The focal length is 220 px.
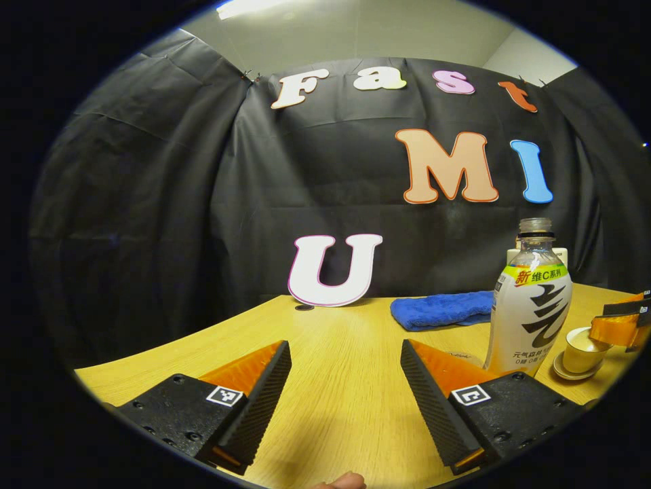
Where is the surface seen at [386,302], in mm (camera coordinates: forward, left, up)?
(611, -180, -198)

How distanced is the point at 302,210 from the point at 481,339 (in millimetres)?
683

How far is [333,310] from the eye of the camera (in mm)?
541

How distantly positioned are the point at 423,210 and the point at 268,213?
532 millimetres

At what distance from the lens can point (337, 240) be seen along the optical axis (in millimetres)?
743

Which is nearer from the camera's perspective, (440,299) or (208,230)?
(440,299)

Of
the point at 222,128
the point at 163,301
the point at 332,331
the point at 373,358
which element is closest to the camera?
the point at 373,358

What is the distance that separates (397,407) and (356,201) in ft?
2.239

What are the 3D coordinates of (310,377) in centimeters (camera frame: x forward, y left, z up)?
(22.9, 2.4, -19.1)

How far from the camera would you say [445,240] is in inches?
25.32

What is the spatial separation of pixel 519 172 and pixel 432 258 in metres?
0.580

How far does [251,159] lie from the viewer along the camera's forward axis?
2.429ft

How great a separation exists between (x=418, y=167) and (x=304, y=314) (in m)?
0.648

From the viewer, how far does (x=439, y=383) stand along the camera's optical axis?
2.92 inches

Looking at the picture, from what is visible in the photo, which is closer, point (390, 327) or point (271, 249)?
point (390, 327)

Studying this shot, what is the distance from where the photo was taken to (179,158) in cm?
58.6

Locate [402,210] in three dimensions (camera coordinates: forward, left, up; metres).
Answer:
(0.685, -0.256, 0.132)

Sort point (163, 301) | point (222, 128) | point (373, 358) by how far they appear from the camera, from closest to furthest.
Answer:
1. point (373, 358)
2. point (163, 301)
3. point (222, 128)

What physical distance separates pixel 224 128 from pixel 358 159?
23.48 inches

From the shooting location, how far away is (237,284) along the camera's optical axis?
717 mm

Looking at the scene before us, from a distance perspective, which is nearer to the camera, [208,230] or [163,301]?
[163,301]

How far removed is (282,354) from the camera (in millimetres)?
123

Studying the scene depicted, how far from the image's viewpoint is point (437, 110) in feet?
2.137
